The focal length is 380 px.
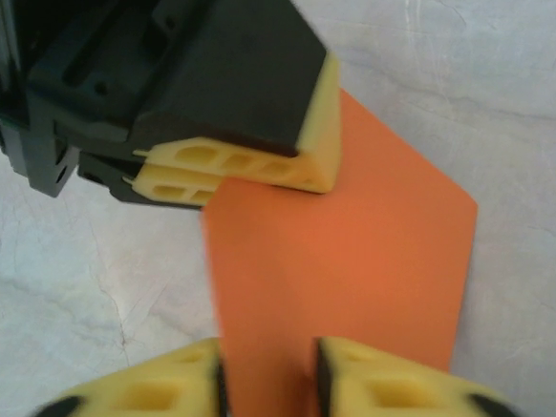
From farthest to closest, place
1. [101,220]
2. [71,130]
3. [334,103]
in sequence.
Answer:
[101,220] → [334,103] → [71,130]

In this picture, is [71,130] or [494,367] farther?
[494,367]

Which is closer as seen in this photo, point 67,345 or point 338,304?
point 338,304

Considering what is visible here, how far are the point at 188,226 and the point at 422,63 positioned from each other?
0.17 meters

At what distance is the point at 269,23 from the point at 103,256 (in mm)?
166

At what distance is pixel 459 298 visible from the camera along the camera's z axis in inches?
5.62

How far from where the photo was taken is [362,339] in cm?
11.5

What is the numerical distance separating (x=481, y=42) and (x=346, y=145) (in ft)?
0.51

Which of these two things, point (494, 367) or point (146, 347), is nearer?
point (494, 367)

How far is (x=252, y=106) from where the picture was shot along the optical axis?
3.50 inches

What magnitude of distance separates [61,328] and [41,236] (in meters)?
0.08

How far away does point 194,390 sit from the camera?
0.06m

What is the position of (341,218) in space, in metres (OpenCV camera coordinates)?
(0.022, 0.003, 0.129)

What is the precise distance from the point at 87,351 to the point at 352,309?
0.13m

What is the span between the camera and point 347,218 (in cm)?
13.0

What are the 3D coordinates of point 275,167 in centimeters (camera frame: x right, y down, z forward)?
(-0.1, -1.1, 10.6)

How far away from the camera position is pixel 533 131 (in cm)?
18.3

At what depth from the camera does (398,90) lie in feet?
0.74

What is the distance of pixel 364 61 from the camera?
0.831 ft

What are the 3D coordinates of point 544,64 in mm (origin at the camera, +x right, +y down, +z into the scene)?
(145, -78, 208)

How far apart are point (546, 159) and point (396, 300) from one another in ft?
0.35

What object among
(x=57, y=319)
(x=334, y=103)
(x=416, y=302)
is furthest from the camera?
(x=57, y=319)

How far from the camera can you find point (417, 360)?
124 mm
